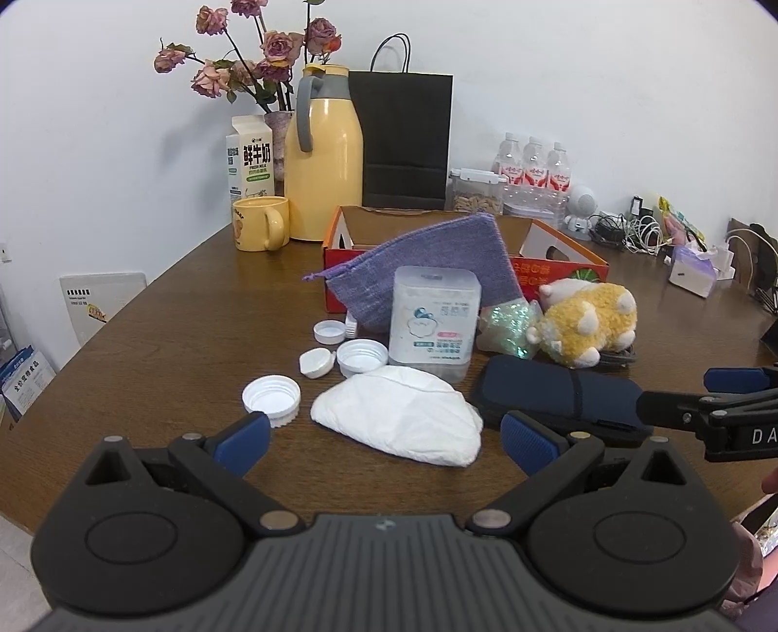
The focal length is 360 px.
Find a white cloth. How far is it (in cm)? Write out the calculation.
Position in the image: (403, 411)
Opposite edges: (329, 389), (480, 434)
Size in pixels = sqrt((480 - 329)^2 + (434 - 389)^2) = 158 px
Physical size: about 10.9 cm
Distance from the camera = focal length * physical size / size in pixels = 360 * 10.9 / 158 = 24.8 cm
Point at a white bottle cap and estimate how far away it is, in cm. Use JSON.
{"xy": [274, 395], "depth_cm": 24.1}
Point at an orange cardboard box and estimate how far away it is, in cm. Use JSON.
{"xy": [536, 246], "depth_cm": 54.8}
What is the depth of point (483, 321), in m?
0.304
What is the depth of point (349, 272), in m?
0.284
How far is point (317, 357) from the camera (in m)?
0.290
